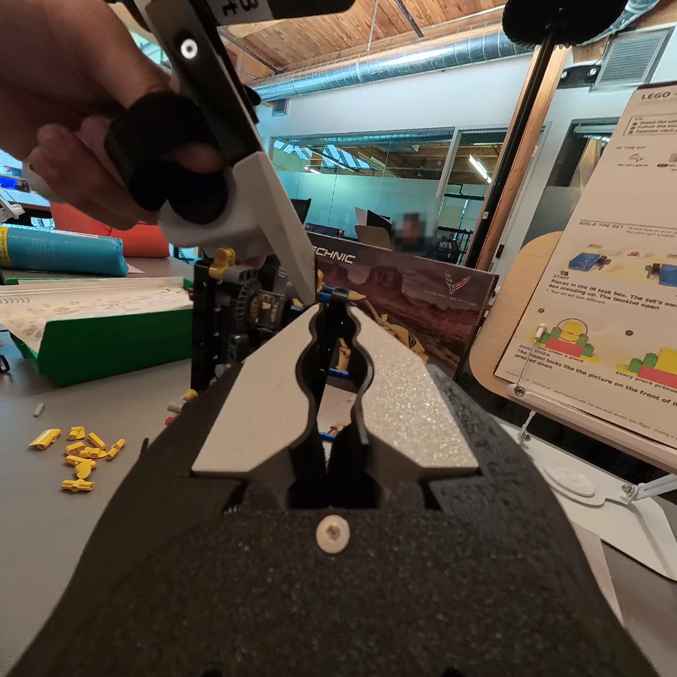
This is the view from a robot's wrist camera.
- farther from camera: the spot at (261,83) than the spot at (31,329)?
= Yes
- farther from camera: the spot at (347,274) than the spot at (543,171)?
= No
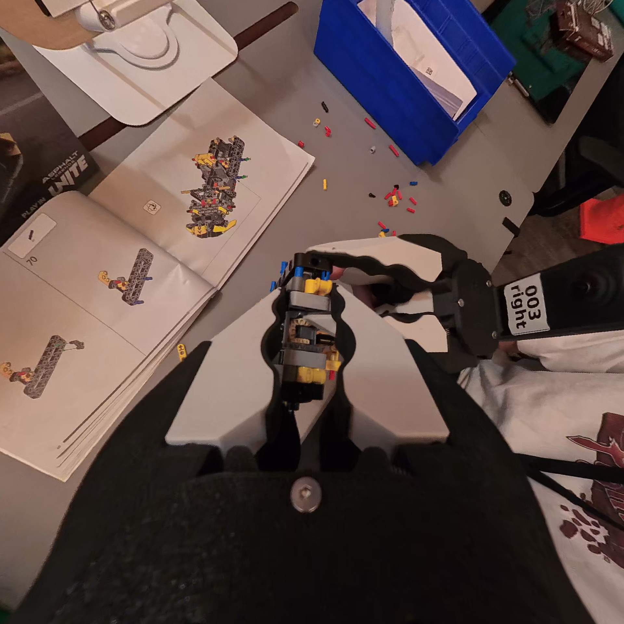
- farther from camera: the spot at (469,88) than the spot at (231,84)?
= Yes
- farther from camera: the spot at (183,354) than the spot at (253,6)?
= No
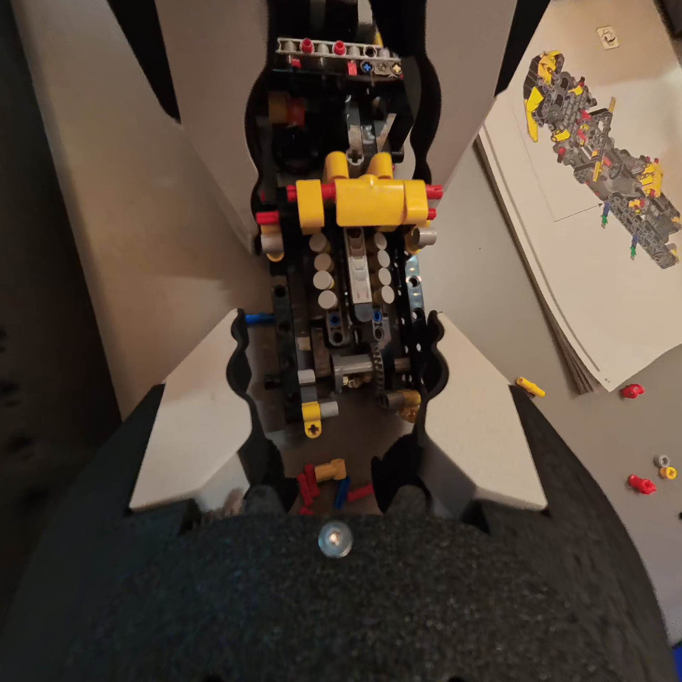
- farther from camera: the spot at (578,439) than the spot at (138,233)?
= Yes
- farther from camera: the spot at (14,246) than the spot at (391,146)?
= No
